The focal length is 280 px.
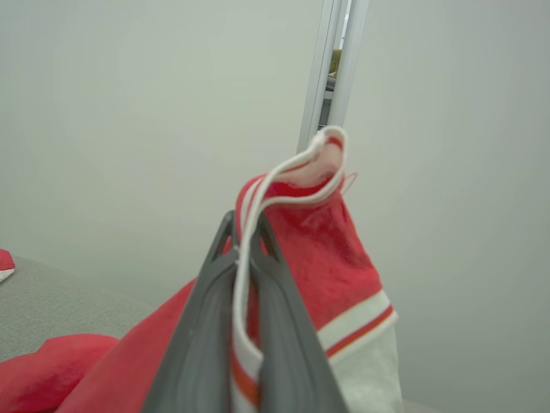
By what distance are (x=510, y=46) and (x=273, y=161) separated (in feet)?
1.553

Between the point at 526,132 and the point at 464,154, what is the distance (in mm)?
105

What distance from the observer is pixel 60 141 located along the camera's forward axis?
756mm

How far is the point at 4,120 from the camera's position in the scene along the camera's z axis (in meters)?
0.784

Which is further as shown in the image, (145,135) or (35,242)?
(35,242)

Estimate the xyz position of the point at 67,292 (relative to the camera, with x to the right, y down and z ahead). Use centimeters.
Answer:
(-33.7, 13.8, 41.2)

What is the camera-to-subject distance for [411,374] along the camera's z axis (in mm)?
638

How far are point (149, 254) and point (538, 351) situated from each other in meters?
0.926

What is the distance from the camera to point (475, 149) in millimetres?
566

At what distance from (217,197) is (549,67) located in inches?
26.86

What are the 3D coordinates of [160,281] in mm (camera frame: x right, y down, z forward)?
(-321, 209, 747)

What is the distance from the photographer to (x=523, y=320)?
577 millimetres

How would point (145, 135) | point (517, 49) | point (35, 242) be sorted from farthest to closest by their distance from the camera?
1. point (35, 242)
2. point (145, 135)
3. point (517, 49)

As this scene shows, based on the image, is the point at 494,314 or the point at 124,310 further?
the point at 494,314

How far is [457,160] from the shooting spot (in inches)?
22.64

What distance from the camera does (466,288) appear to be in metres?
0.596

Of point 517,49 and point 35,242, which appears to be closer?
point 517,49

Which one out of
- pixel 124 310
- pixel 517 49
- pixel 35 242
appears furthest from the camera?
pixel 35 242

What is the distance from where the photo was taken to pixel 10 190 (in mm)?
818

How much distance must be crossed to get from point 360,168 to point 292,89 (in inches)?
8.69

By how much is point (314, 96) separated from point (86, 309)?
575 mm

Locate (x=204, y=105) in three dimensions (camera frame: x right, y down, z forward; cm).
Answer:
(-16.7, -23.6, 66.4)

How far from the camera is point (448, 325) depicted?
2.005 ft
